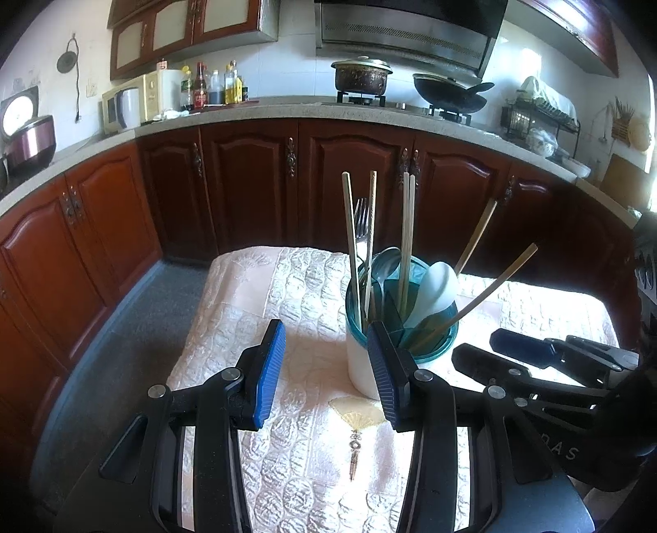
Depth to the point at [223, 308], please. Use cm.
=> Roughly 34 cm from the viewpoint.
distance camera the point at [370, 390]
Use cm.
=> Depth: 26 cm.
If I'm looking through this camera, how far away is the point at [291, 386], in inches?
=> That's 11 in.
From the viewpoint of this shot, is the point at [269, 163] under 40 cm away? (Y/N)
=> N.
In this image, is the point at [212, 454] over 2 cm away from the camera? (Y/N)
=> Y.
